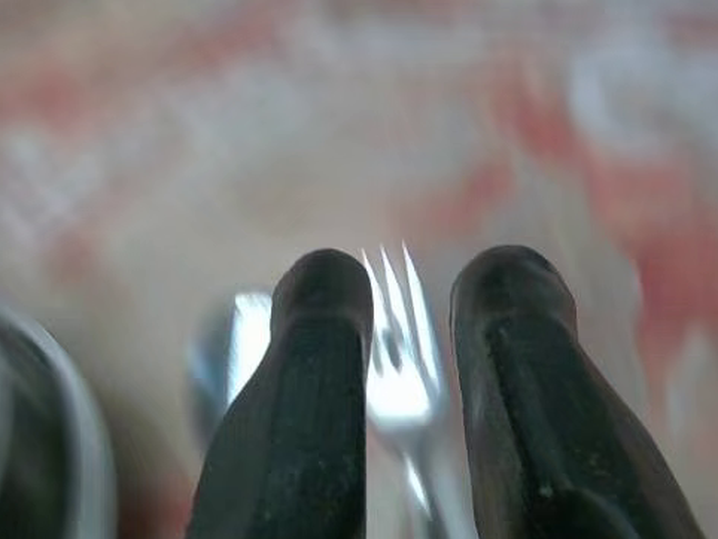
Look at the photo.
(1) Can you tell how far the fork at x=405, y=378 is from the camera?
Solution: 16 centimeters, roughly.
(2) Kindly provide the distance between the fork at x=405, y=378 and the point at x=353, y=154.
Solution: That's roughly 10 centimeters.
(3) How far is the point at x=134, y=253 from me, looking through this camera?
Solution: It's about 22 centimeters away.
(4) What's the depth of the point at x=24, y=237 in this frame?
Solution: The point at x=24, y=237 sits about 24 centimeters away.
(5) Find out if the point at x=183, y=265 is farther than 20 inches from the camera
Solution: no
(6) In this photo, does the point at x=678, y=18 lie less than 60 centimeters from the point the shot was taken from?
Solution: yes
